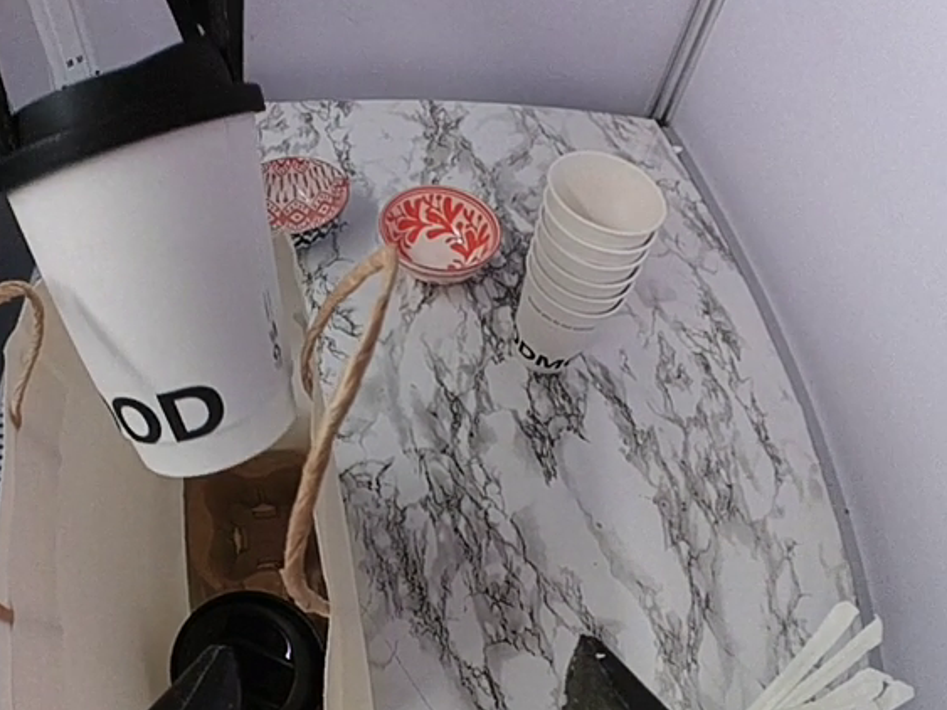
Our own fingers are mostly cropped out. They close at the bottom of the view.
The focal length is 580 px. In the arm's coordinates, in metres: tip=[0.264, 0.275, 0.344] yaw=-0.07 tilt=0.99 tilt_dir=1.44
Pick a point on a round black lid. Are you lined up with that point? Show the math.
Round black lid: at (275, 643)
Where the gripper would land if lowered vertically: (360, 691)
Error right in the picture ≈ -0.048 m
Error up in the picture ≈ 0.023 m
Picture right, in the arm's axes = (cos(yaw), sin(yaw)) = (cos(-0.07), sin(-0.07)) = (0.998, -0.070)
Picture up, in the arm's axes = (-sin(yaw), cos(yaw)) = (0.070, 0.998)
Move = error right × picture right + error up × picture up = -0.048 × (0.998, -0.070) + 0.023 × (0.070, 0.998) = (-0.046, 0.026) m
New position = tip + move = (0.264, 0.275) + (-0.046, 0.026) = (0.218, 0.301) m
Distance to move = √((-0.046)² + 0.026²) = 0.053 m
Lined up (within 0.02 m)? 0.053 ≥ 0.02, so no
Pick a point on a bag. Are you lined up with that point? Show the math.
Bag: at (88, 609)
Where the gripper would land if lowered vertically: (360, 691)
Error right in the picture ≈ -0.124 m
Error up in the picture ≈ 0.023 m
Picture right, in the arm's axes = (cos(yaw), sin(yaw)) = (cos(-0.07), sin(-0.07)) = (0.998, -0.070)
Picture up, in the arm's axes = (-sin(yaw), cos(yaw)) = (0.070, 0.998)
Move = error right × picture right + error up × picture up = -0.124 × (0.998, -0.070) + 0.023 × (0.070, 0.998) = (-0.122, 0.032) m
New position = tip + move = (0.264, 0.275) + (-0.122, 0.032) = (0.142, 0.307) m
Distance to move = √((-0.122)² + 0.032²) = 0.126 m
Lined up (within 0.02 m)? 0.126 ≥ 0.02, so no
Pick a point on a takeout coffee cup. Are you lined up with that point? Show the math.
Takeout coffee cup: at (604, 201)
Where the gripper would land if lowered vertically: (360, 691)
Error right in the picture ≈ 0.173 m
Error up in the picture ≈ 0.323 m
Picture right, in the arm's axes = (cos(yaw), sin(yaw)) = (cos(-0.07), sin(-0.07)) = (0.998, -0.070)
Picture up, in the arm's axes = (-sin(yaw), cos(yaw)) = (0.070, 0.998)
Move = error right × picture right + error up × picture up = 0.173 × (0.998, -0.070) + 0.323 × (0.070, 0.998) = (0.195, 0.310) m
New position = tip + move = (0.264, 0.275) + (0.195, 0.310) = (0.459, 0.585) m
Distance to move = √(0.195² + 0.310²) = 0.366 m
Lined up (within 0.02 m)? 0.366 ≥ 0.02, so no
